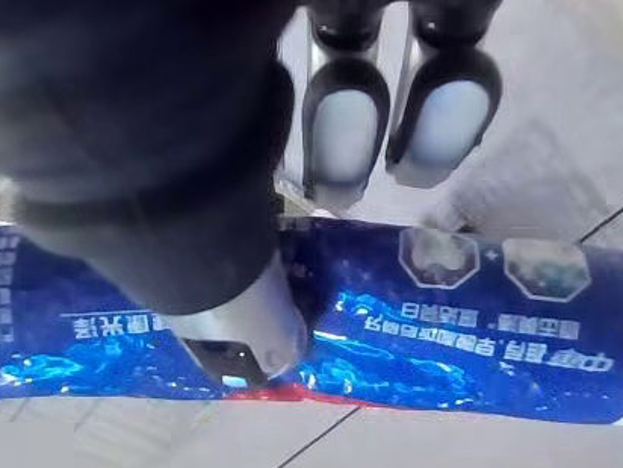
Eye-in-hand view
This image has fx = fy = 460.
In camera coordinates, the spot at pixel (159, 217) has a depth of 64 mm.
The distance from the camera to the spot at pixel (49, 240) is 62 mm.
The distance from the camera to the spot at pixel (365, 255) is 131 mm.
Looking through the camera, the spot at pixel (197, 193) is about 67 mm away.
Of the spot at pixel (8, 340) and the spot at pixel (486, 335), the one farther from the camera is the spot at pixel (486, 335).
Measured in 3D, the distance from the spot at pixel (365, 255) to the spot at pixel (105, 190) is 85 mm.
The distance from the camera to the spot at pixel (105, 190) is 58 mm.
